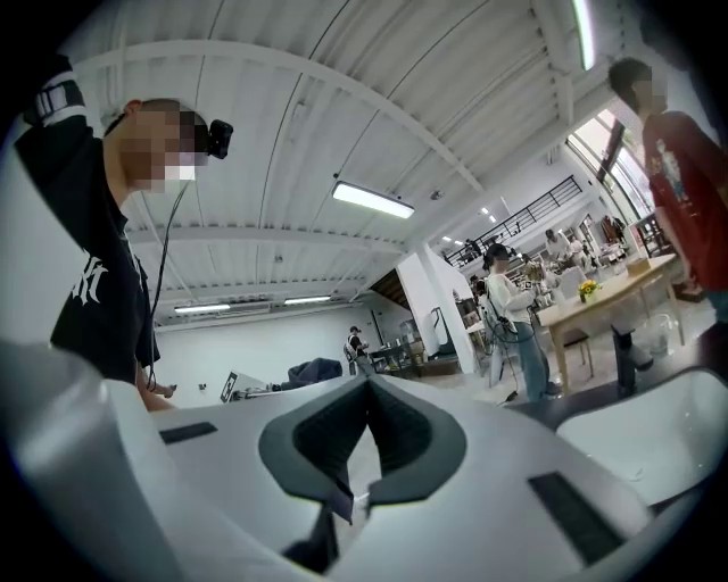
nearer the camera, the spot at (275, 280) or the spot at (295, 359): the spot at (275, 280)
straight-line distance the spot at (308, 144) to the spot at (275, 280): 9.2 feet
deeper object, the spot at (308, 144) vs the spot at (421, 355): the spot at (421, 355)
dist the spot at (211, 222) to the spot at (314, 173): 4.7 feet
the spot at (247, 273) depth estimate: 9.4 feet
